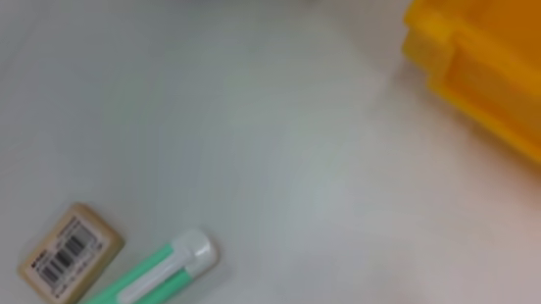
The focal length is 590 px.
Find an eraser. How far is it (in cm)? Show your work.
Pixel: (69, 260)
Edge pixels: (46, 235), (96, 279)
Apparent size = √((96 − 46)² + (279 − 235)²) = 67 px
True size ≈ 2.5 cm
Distance from the camera = focal length × true size / apparent size = 590 × 2.5 / 67 = 22.0 cm
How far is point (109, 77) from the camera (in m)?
0.242
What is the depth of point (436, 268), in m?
0.211
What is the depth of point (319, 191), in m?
0.222
